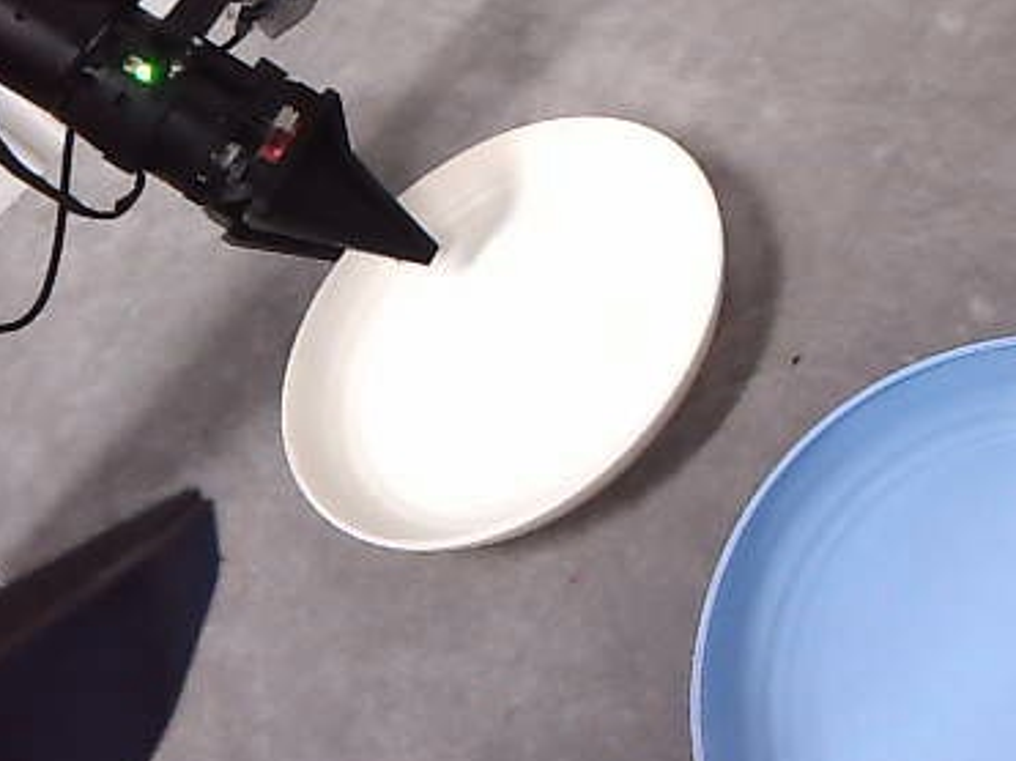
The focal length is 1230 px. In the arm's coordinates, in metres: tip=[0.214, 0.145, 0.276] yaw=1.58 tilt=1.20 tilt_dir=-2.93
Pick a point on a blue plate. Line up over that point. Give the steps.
Blue plate: at (924, 699)
Going straight down, the gripper lands: below the image
Gap right in the image ≈ -0.039 m
Gap up in the image ≈ 0.086 m
Image right, in the arm's axes = (cos(yaw), sin(yaw)) = (cos(1.58), sin(1.58)) = (-0.009, 1.000)
Image up, in the arm's axes = (-sin(yaw), cos(yaw)) = (-1.000, -0.009)
Move = gap right · image right + gap up · image up = -0.039 · (-0.009, 1.000) + 0.086 · (-1.000, -0.009) = (-0.086, -0.040) m
New position = tip + move = (0.214, 0.145) + (-0.086, -0.040) = (0.128, 0.105) m
Distance to move = √((-0.086)² + (-0.040)²) = 0.095 m
Lined up already (within 0.02 m)? 0.095 ≥ 0.02, so no
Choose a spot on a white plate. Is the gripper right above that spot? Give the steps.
White plate: at (472, 390)
Going straight down, the gripper lands: below the image
Gap right in the image ≈ -0.198 m
Gap up in the image ≈ 0.235 m
Image right, in the arm's axes = (cos(yaw), sin(yaw)) = (cos(1.58), sin(1.58)) = (-0.009, 1.000)
Image up, in the arm's axes = (-sin(yaw), cos(yaw)) = (-1.000, -0.009)
Move = gap right · image right + gap up · image up = -0.198 · (-0.009, 1.000) + 0.235 · (-1.000, -0.009) = (-0.233, -0.200) m
New position = tip + move = (0.214, 0.145) + (-0.233, -0.200) = (-0.019, -0.055) m
Distance to move = √((-0.233)² + (-0.200)²) = 0.307 m
Lined up (within 0.02 m)? 0.307 ≥ 0.02, so no
